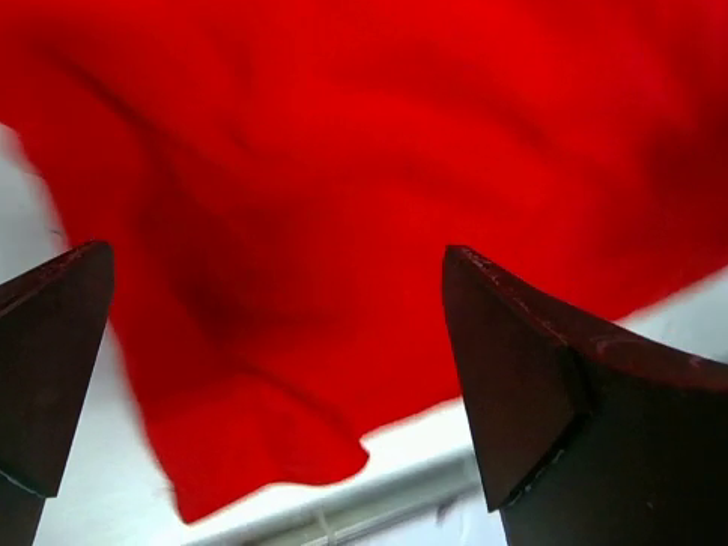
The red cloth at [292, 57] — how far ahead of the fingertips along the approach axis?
~7.9 cm
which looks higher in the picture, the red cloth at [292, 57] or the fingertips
the red cloth at [292, 57]
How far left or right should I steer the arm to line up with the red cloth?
right 0.4 cm
